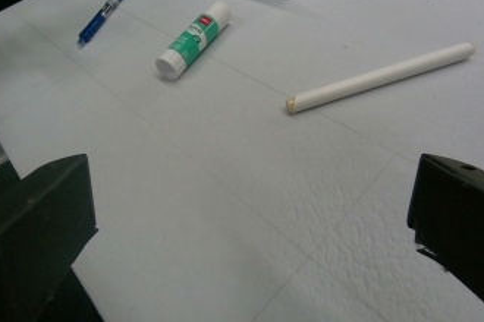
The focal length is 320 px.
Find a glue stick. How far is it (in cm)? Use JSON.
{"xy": [194, 38], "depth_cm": 29.9}
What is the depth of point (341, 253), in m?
0.18
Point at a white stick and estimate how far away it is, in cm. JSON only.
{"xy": [379, 78], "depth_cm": 24.0}
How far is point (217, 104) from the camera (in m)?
0.27
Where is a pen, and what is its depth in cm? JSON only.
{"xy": [106, 9], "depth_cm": 39.9}
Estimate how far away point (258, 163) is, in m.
0.23
